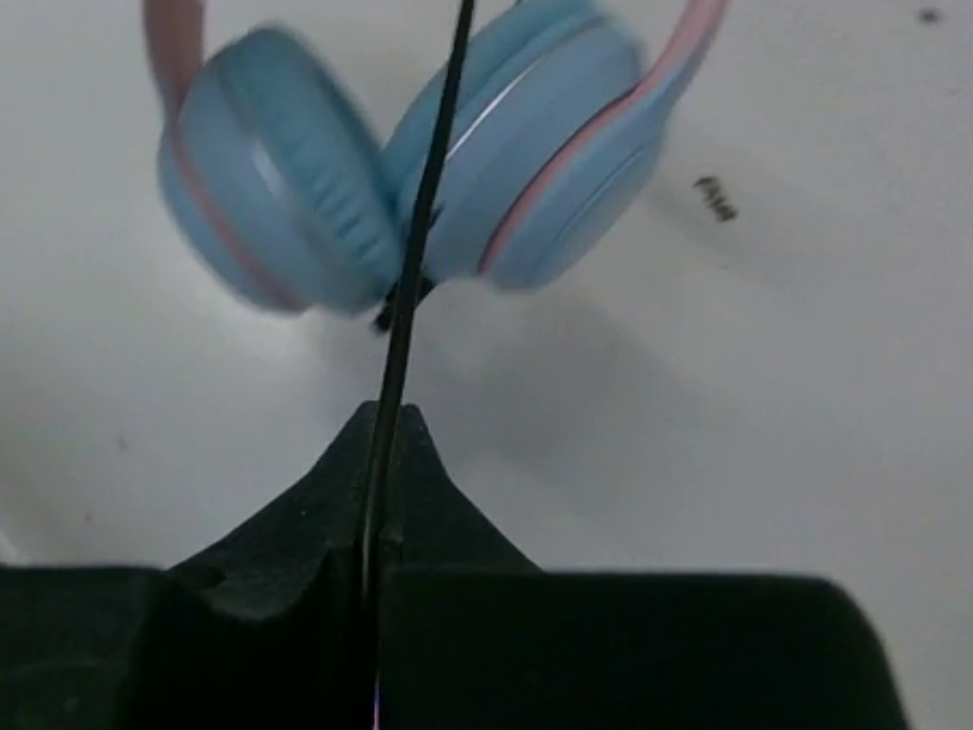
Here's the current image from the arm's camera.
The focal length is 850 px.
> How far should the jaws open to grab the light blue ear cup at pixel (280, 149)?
5.5 cm
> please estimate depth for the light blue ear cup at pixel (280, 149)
21.0 cm
